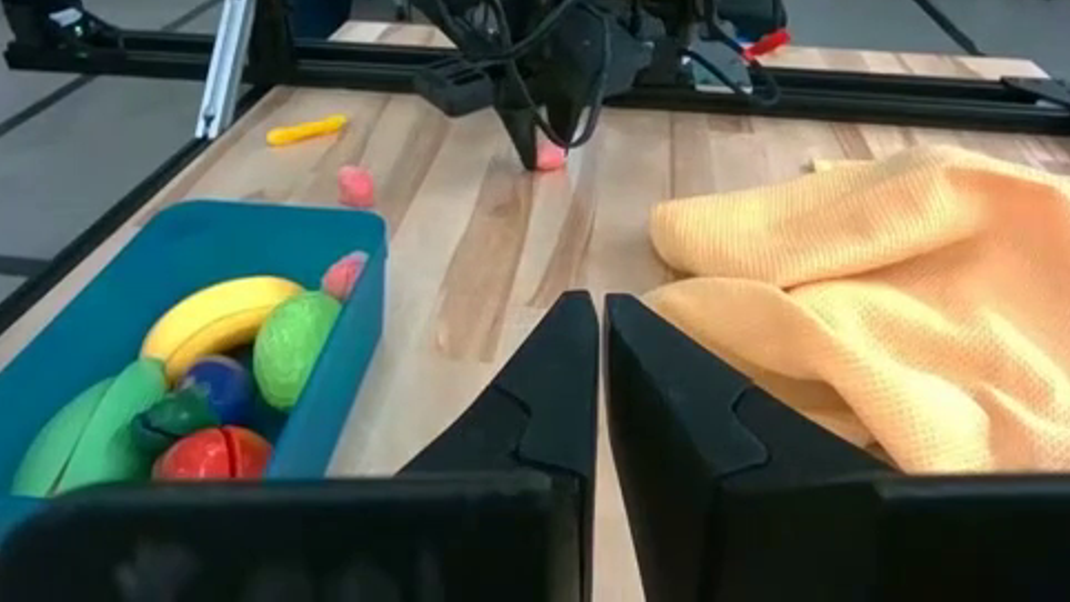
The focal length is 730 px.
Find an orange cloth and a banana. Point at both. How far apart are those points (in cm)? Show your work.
Orange cloth: at (937, 289), depth ≈ 40.3 cm
Banana: at (212, 323), depth ≈ 35.6 cm
Offset across the image ≈ 38.4 cm
Depth offset = 40.3 - 35.6 = 4.7 cm
Total distance = √(offset across the image² + depth offset²) = √(38.4² + 4.7²) = 38.7 cm
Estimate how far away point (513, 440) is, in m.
0.06
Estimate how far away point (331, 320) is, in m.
0.35
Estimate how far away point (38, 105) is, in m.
2.62
